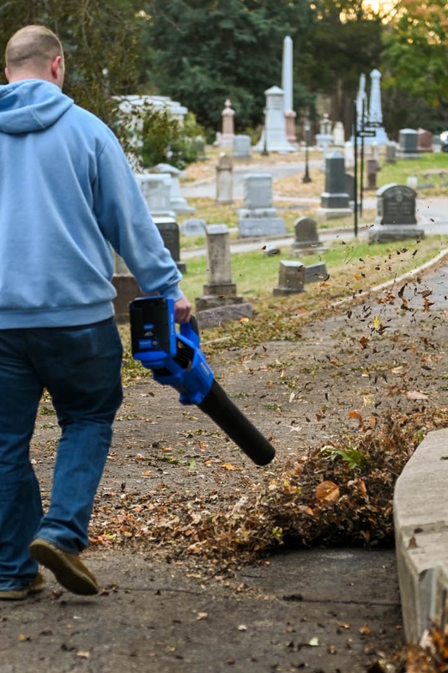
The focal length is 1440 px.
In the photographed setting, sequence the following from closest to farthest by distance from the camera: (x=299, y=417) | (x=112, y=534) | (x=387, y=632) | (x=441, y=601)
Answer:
(x=441, y=601) → (x=387, y=632) → (x=112, y=534) → (x=299, y=417)

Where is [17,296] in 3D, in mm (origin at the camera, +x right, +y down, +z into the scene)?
(-708, -135, 4967)

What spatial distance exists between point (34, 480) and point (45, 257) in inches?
32.8

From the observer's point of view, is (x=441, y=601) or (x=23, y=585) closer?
(x=441, y=601)

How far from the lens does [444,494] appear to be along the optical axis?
5.11m

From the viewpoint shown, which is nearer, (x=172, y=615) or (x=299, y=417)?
(x=172, y=615)

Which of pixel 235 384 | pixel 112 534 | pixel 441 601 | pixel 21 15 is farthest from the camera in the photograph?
pixel 21 15

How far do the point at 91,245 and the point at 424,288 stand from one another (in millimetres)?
11289

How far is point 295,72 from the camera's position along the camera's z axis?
65.9 meters

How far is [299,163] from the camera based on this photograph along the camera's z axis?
5135 cm

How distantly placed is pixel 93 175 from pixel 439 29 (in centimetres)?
6157

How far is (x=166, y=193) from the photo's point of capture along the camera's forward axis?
32.2 meters

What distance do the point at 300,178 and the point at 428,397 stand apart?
36.2 m

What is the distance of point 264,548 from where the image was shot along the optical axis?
5.93 metres

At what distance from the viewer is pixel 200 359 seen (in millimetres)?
5401

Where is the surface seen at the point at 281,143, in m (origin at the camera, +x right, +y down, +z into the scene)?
(2.20, -7.39, 55.90)

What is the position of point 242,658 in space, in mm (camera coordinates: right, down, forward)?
(59, 1045, 4606)

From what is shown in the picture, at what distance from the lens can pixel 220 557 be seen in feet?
19.3

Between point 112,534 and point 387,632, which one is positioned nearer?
point 387,632

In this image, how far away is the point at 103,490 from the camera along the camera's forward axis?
24.2ft

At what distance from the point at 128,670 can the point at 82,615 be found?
23.4 inches

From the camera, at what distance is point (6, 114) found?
5.04 m

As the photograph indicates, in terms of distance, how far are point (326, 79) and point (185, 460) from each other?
62.1 meters
